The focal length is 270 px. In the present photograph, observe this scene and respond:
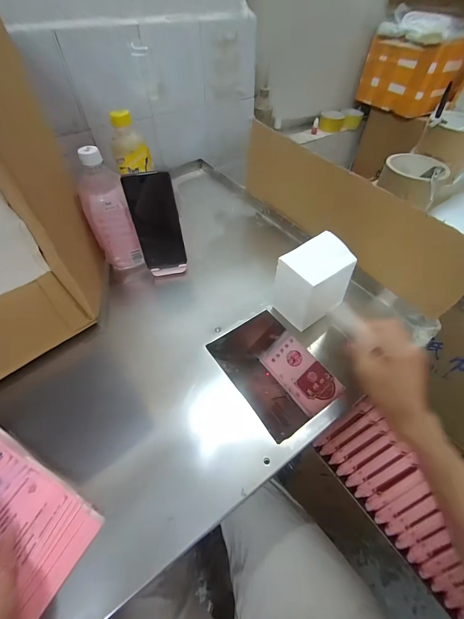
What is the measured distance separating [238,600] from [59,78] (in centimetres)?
93.4

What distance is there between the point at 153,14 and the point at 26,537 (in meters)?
0.833

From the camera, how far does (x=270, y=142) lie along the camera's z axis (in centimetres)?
50.8

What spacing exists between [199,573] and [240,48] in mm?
1391

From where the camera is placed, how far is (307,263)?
0.380 m

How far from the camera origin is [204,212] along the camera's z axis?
0.644 m

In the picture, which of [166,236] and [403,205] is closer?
[403,205]

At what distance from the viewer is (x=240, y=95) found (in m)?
0.720

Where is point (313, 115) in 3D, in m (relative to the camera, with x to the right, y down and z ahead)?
(0.308, -0.728, 1.002)

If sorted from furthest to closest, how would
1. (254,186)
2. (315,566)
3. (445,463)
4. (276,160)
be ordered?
(254,186)
(276,160)
(315,566)
(445,463)

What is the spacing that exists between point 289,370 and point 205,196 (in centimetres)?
47.7

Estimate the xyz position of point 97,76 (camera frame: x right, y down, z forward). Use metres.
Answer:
(-0.266, -0.461, 0.529)

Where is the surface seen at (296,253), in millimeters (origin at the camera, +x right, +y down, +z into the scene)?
(94, -81, 389)

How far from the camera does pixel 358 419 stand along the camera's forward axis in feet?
1.300

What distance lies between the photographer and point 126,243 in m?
0.488

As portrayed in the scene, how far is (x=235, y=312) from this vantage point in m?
0.602

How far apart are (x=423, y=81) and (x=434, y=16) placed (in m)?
0.146

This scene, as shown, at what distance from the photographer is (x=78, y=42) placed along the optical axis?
19.12 inches

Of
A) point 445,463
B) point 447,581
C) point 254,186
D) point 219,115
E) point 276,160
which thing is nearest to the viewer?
point 445,463

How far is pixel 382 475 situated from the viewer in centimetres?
36.8

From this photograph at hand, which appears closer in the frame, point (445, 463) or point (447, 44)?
point (445, 463)

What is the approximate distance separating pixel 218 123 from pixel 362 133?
2.247 feet

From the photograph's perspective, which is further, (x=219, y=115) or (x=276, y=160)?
(x=219, y=115)
